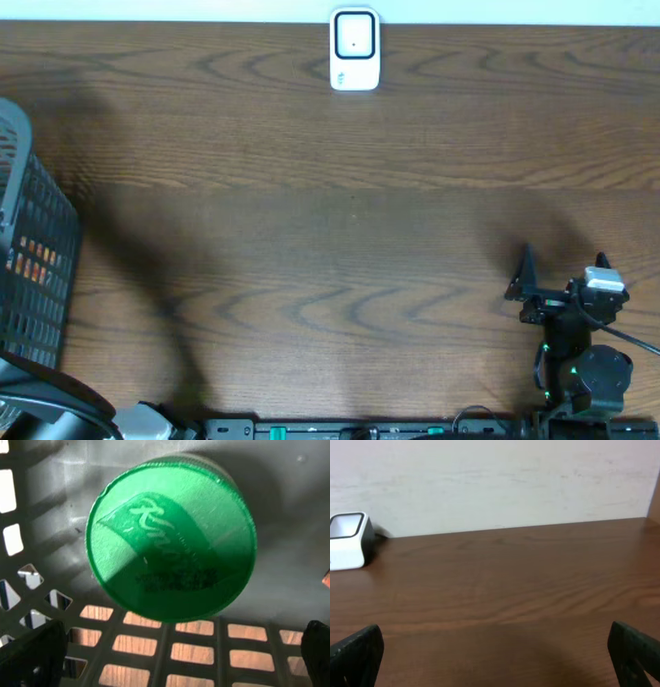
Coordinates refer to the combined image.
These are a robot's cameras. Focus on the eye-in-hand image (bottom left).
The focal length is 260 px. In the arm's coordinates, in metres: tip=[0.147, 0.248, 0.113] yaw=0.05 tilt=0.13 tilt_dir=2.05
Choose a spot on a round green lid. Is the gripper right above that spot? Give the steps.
Round green lid: pixel (172, 541)
Going straight down, the gripper lands at: (181, 618)
Gap right in the picture ≈ -0.003 m
Gap up in the picture ≈ 0.032 m
Picture right, in the arm's axes = (cos(yaw), sin(yaw)) = (cos(0.05), sin(0.05)) = (0.999, 0.050)
Picture up, in the arm's axes = (-sin(yaw), cos(yaw)) = (-0.050, 0.999)
Move = gap right × picture right + gap up × picture up = -0.003 × (0.999, 0.050) + 0.032 × (-0.050, 0.999) = (-0.005, 0.032) m
Goal = tip + move = (0.147, 0.248) + (-0.005, 0.032) = (0.142, 0.280) m
Distance to move = √((-0.005)² + 0.032²) = 0.032 m
Lined up (within 0.02 m)? 0.032 ≥ 0.02, so no
